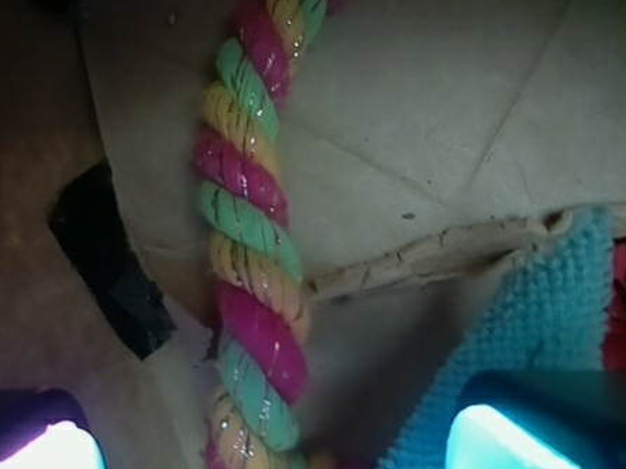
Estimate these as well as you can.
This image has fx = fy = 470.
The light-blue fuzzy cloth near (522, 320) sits 9.1 cm from the camera.
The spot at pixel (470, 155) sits 12.5 cm from the camera.
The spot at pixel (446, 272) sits 12.5 cm from the camera.
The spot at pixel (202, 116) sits 12.0 cm from the camera.
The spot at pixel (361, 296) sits 12.4 cm from the camera.
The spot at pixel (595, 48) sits 12.6 cm from the camera.
